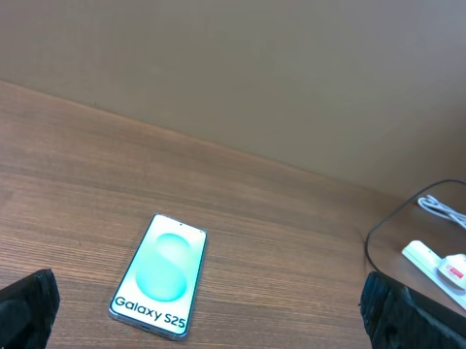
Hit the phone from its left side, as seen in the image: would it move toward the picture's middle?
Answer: Yes.
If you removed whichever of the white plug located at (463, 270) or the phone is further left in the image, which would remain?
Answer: The white plug.
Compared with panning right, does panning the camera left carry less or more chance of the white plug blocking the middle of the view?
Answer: Less.
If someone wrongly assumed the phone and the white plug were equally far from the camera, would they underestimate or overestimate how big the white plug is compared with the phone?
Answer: Underestimate.
